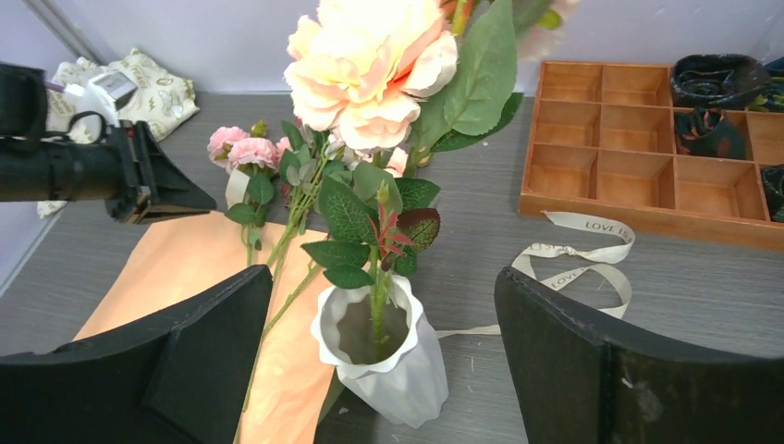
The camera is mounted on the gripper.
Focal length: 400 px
For someone standing across from the camera and looking straight back at it, is the plain white ribbed ceramic vase at pixel (x=398, y=384) to the right or left of the cream ribbon at pixel (x=583, y=222)?
right
Putting the cream ribbon at pixel (x=583, y=222) and the peach rose bloom at pixel (x=373, y=55) in a lunchbox without changing their sideways order in the image, on which side does the cream ribbon at pixel (x=583, y=222) end up: left or right?
right
Sorting items by how far they are from the camera, farthest first, does the peach rose bloom at pixel (x=373, y=55) come after the cream ribbon at pixel (x=583, y=222)?
yes
Sliding a ruler held flat across the picture from its bottom edge upward, which of the plain white ribbed ceramic vase at pixel (x=398, y=384) or the cream ribbon at pixel (x=583, y=222) does the ruler reach first?
the plain white ribbed ceramic vase
